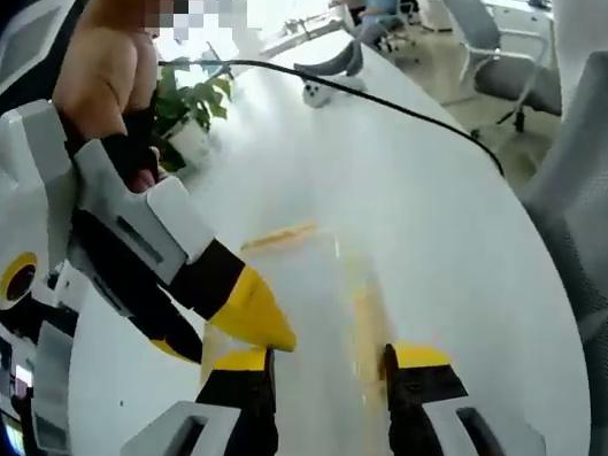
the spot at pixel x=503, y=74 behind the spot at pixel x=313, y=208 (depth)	35.1 cm
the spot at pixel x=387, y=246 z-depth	21.5 cm
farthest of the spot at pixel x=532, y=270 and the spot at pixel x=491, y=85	the spot at pixel x=491, y=85
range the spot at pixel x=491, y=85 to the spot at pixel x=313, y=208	105.7 cm
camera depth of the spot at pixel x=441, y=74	174.8 cm
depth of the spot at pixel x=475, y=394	10.8 cm
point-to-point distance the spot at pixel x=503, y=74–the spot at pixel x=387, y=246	115.0 cm
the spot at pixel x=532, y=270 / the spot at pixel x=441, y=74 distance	250.7 cm
